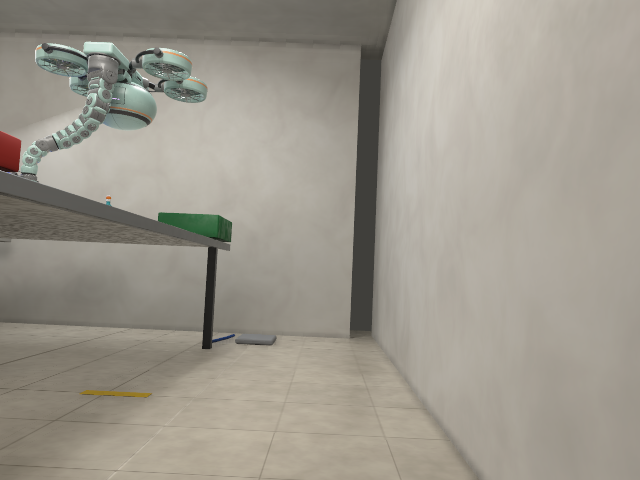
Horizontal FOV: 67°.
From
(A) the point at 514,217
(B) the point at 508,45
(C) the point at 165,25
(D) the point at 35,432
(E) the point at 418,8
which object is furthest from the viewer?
(C) the point at 165,25

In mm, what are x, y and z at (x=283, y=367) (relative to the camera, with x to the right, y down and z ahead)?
(-221, 774, 2929)

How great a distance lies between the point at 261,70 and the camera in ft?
15.157

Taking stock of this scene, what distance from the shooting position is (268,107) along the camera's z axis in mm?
4592

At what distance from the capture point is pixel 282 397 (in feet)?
7.283

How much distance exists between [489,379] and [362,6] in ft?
11.439

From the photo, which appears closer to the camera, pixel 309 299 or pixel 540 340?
pixel 540 340

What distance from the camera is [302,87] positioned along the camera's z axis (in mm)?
4602

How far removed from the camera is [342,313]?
14.573ft

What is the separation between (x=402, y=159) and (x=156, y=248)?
2.536 meters

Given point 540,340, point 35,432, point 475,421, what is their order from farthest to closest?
point 35,432
point 475,421
point 540,340

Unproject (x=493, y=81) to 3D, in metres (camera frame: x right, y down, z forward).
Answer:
(0.512, -0.468, 1.425)

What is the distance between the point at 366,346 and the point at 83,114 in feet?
8.861

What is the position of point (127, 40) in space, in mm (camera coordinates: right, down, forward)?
(-1858, -1925, 4659)

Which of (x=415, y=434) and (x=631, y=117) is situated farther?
(x=415, y=434)

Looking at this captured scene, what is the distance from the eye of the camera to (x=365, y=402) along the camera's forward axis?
7.208ft

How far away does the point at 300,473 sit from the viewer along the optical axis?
4.535 feet

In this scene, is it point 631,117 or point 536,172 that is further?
point 536,172

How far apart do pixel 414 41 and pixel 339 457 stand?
2381 millimetres

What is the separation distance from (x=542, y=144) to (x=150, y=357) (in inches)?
106.61

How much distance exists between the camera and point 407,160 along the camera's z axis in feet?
9.727

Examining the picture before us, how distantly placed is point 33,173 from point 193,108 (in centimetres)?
258.1

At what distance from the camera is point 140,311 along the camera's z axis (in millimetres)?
4467
